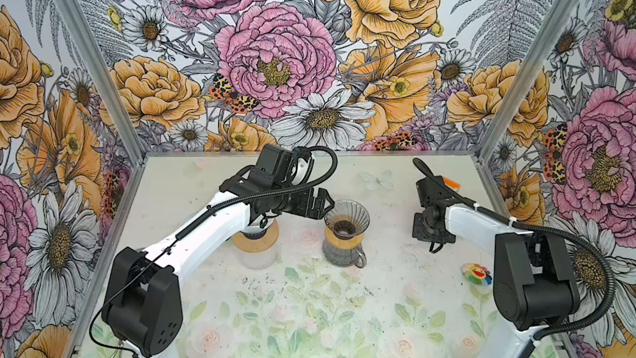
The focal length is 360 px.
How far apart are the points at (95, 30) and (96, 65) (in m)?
0.090
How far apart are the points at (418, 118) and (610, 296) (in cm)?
80.8
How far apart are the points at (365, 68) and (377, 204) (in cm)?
40.3
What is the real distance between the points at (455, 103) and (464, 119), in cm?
8.0
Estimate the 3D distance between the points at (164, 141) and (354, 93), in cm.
65.6
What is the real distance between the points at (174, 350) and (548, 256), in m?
0.600
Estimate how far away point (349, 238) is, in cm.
90.1
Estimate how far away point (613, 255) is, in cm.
77.5
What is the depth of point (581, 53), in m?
0.856
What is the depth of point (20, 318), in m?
0.740
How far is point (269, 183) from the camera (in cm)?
66.8
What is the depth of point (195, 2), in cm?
89.6
